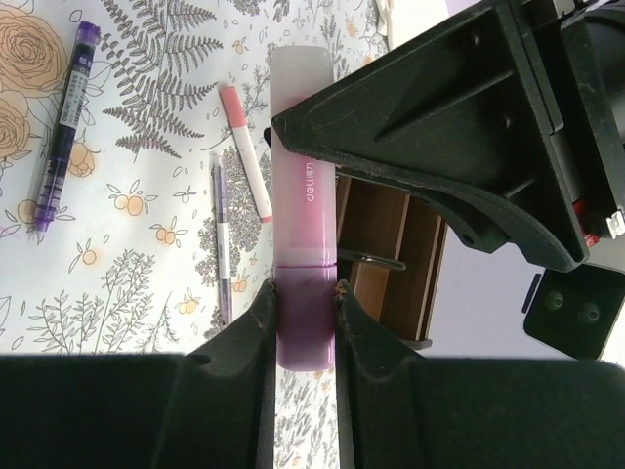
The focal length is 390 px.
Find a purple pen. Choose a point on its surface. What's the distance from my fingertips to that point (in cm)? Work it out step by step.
Where the fingertips would meet: pixel (309, 288), depth: about 14.9 cm
Purple pen: pixel (88, 36), depth: about 20.6 cm
Forward = object depth - fingertip depth = 20.6 - 14.9 = 5.7 cm
Right of the fingertips: about -12.1 cm
Down from the fingertips: about -12.9 cm
Distance = sqrt(forward^2 + right^2 + down^2) = sqrt(5.7^2 + (-12.1)^2 + (-12.9)^2) = 18.6 cm
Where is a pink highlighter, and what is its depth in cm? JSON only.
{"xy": [300, 70], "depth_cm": 13.9}
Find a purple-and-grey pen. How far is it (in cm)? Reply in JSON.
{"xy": [220, 173], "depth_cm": 30.4}
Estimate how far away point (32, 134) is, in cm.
19.7
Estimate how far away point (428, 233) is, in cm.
41.1
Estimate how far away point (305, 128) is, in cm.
12.9
